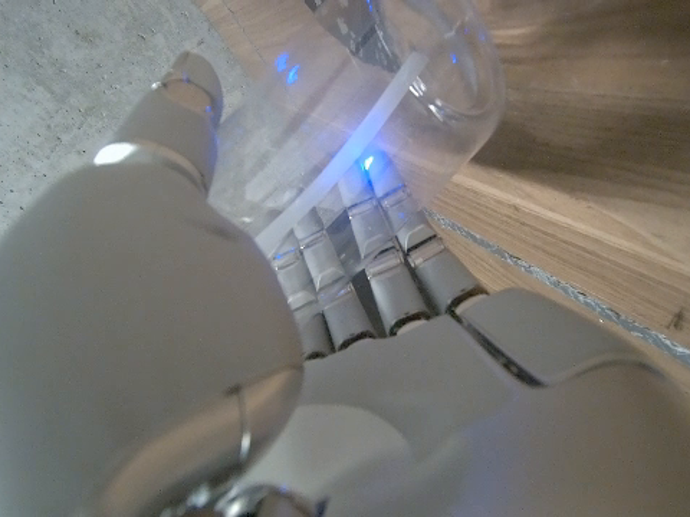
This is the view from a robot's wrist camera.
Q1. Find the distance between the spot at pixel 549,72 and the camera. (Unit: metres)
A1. 0.133 metres.

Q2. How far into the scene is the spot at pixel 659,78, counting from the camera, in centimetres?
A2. 10.3 centimetres.

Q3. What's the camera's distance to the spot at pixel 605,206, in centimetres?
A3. 15.5 centimetres.

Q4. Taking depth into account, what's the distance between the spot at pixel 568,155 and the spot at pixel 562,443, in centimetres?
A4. 14.7 centimetres.

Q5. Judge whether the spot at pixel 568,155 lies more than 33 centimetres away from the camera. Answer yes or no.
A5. No.

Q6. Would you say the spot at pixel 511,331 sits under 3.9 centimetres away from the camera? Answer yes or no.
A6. No.

